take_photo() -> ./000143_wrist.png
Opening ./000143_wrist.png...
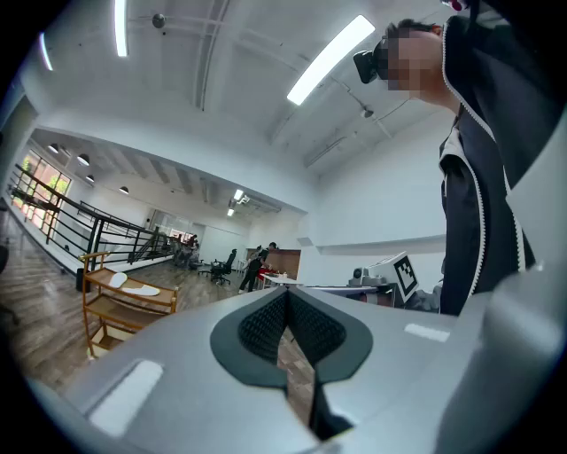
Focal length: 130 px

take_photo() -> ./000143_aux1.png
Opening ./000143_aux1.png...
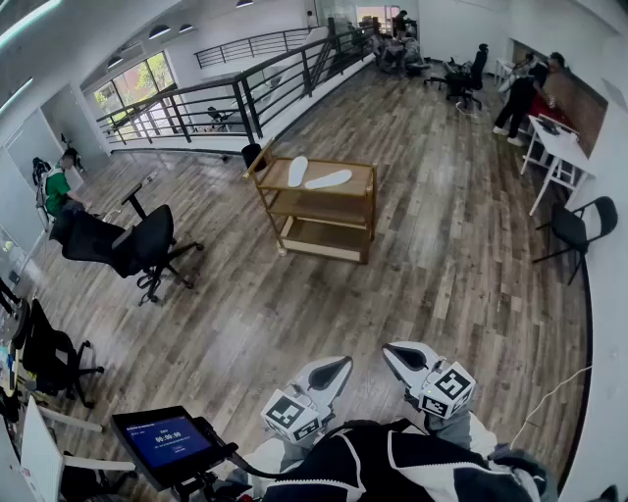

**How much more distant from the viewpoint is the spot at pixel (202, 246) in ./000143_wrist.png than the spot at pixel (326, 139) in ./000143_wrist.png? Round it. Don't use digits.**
ten feet

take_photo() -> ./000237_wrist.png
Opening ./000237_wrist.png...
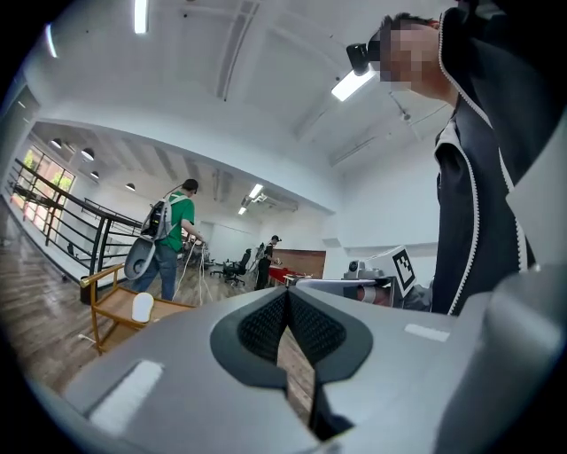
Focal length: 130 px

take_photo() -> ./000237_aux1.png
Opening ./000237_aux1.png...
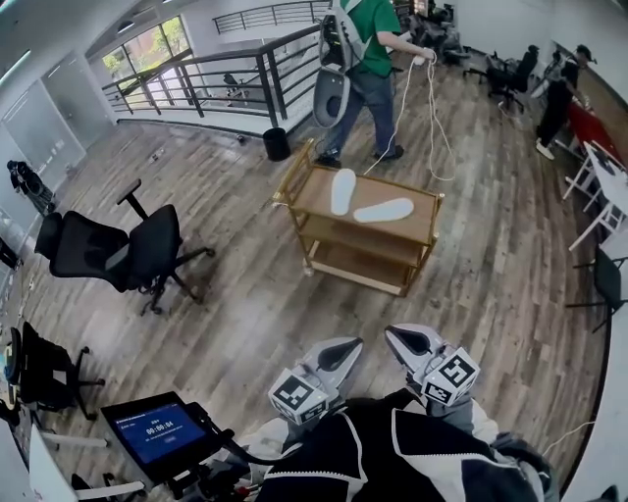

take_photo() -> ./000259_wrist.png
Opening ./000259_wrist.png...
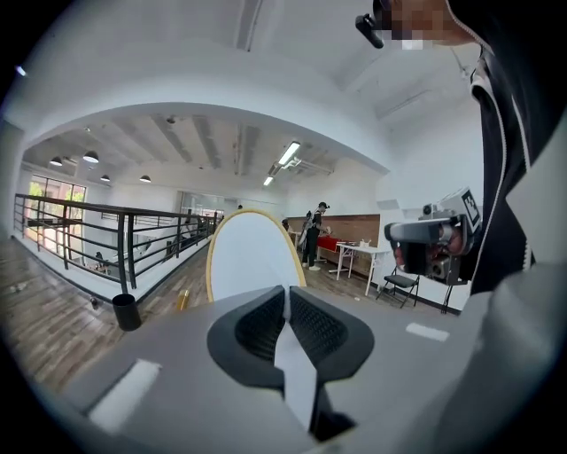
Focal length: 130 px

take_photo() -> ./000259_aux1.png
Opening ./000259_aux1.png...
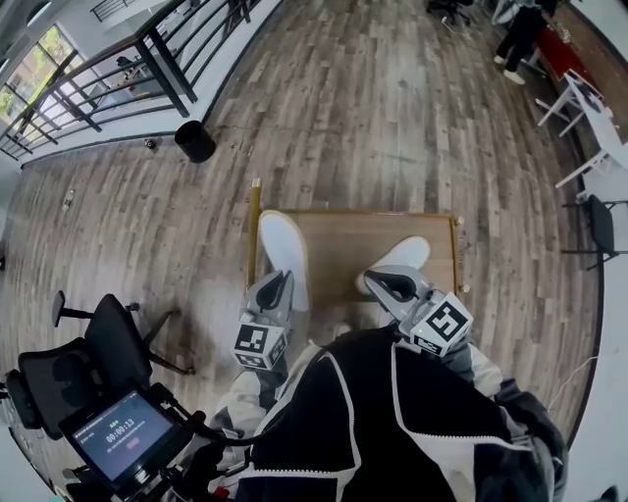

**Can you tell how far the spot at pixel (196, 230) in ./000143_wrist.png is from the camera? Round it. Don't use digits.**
nineteen feet

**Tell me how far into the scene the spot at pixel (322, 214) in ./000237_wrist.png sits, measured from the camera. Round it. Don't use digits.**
eleven feet

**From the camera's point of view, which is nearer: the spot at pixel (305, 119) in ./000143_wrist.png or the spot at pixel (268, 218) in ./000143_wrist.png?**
the spot at pixel (305, 119) in ./000143_wrist.png

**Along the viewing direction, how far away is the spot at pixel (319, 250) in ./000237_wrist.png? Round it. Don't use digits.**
ten feet

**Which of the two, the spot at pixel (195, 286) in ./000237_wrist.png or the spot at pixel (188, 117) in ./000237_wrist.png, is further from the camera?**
the spot at pixel (195, 286) in ./000237_wrist.png

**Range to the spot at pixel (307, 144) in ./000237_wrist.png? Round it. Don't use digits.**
eight feet

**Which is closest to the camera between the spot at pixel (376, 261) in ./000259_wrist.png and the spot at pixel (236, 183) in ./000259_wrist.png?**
the spot at pixel (376, 261) in ./000259_wrist.png

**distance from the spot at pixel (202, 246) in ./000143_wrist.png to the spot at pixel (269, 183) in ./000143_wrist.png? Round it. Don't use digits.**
sixteen feet

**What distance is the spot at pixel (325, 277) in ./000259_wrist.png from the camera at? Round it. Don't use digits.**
nine feet

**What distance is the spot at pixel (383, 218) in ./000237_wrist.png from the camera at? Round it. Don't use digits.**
six feet

